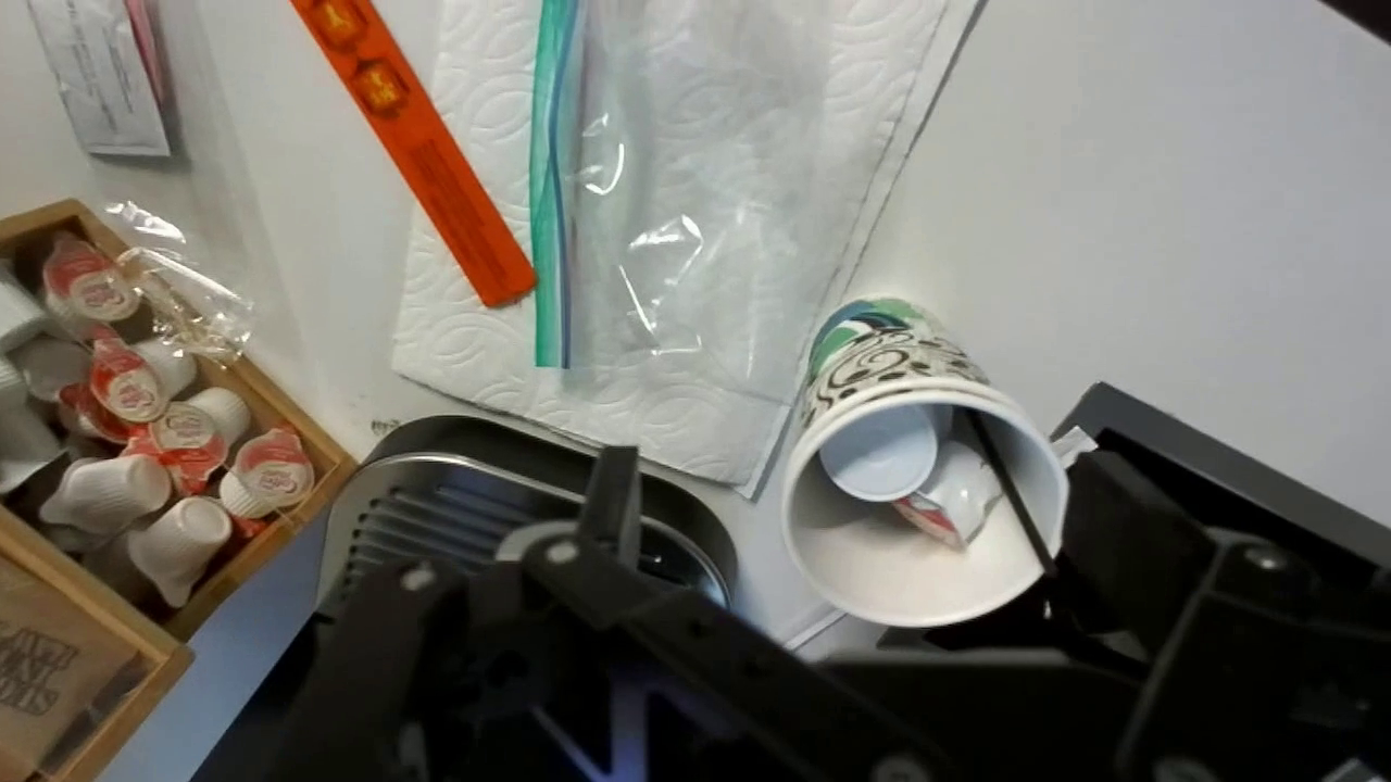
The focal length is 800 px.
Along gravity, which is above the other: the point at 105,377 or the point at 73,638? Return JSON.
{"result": "point at 73,638"}
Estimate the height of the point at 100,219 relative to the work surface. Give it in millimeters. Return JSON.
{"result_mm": 0}
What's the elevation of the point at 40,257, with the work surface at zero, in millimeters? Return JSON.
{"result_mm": 27}
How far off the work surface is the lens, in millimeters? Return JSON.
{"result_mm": 326}
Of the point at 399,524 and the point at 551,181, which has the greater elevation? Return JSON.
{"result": "point at 399,524"}
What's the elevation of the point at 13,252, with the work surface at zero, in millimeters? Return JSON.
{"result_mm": 35}
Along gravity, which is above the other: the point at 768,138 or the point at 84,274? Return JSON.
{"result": "point at 84,274"}
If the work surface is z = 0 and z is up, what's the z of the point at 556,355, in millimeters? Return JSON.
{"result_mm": 20}
